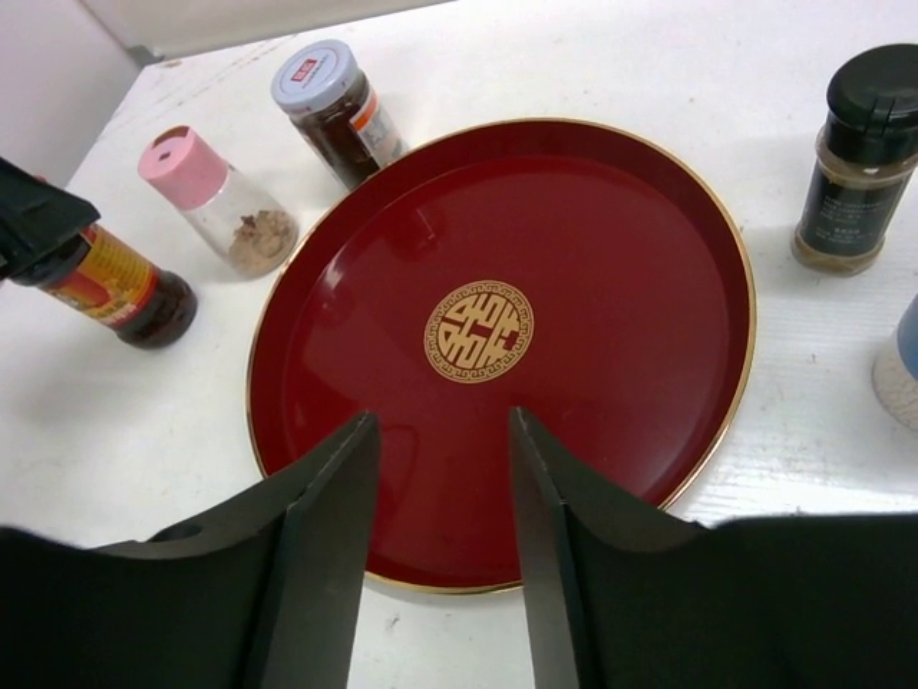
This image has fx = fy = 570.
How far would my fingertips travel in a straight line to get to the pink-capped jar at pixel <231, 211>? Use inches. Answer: 12.5
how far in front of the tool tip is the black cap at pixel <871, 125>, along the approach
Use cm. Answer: 11.9
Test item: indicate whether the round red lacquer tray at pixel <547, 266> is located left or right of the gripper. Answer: right
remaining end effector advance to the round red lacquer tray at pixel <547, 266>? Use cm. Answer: 18.3
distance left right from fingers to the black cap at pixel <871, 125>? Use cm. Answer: 16.1 right
